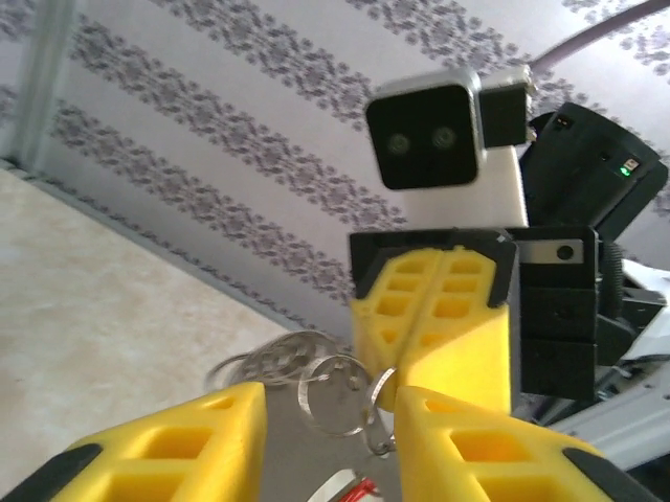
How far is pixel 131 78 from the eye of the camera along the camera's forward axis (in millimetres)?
617

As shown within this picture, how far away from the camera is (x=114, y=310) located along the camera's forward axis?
0.507m

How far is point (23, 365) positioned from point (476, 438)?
1.518 feet

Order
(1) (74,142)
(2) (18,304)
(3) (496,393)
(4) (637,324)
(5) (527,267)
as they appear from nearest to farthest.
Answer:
(3) (496,393) → (5) (527,267) → (4) (637,324) → (2) (18,304) → (1) (74,142)

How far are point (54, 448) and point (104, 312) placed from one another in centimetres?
17.6

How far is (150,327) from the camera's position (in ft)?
1.692

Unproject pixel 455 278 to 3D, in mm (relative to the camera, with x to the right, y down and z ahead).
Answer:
(42, 8, 136)

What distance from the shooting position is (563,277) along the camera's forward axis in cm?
16.3

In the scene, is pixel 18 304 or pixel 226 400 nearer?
pixel 226 400

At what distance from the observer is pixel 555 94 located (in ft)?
1.828

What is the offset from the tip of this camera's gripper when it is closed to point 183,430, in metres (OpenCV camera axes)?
(-0.026, -0.003, -0.022)

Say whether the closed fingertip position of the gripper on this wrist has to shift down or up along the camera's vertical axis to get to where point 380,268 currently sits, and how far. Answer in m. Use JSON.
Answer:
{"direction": "up", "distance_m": 0.029}

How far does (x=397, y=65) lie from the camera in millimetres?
565

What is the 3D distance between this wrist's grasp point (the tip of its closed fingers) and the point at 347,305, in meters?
0.643

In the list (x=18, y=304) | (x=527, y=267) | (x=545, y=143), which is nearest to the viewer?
(x=527, y=267)

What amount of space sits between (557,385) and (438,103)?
0.119 m

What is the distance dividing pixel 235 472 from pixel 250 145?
61.2cm

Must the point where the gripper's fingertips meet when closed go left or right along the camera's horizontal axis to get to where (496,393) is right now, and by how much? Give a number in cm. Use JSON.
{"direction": "right", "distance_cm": 4.7}

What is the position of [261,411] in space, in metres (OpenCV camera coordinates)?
(-0.015, 0.034, 0.090)

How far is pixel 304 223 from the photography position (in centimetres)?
67.9

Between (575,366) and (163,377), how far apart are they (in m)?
0.433

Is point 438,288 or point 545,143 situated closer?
point 438,288

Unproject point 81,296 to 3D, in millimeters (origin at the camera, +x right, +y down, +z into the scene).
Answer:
(-300, 51, 496)

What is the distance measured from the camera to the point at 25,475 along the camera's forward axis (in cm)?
32.9

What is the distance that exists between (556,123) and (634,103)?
1.510 feet

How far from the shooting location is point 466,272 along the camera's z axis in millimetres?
146

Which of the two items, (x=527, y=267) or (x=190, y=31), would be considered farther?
(x=190, y=31)
